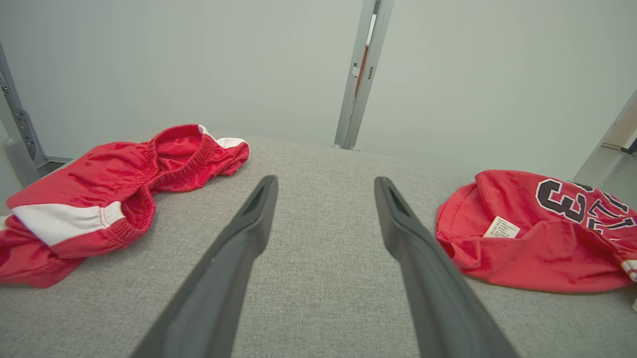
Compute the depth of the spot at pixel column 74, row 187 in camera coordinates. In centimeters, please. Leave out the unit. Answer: 22.3
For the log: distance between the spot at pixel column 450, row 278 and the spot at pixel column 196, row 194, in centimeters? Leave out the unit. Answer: 28.5
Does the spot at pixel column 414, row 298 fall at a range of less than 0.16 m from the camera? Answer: Yes
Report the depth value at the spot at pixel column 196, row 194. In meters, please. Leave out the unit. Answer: 0.286
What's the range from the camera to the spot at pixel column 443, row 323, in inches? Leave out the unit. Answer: 2.1
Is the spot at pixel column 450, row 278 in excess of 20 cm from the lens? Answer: No
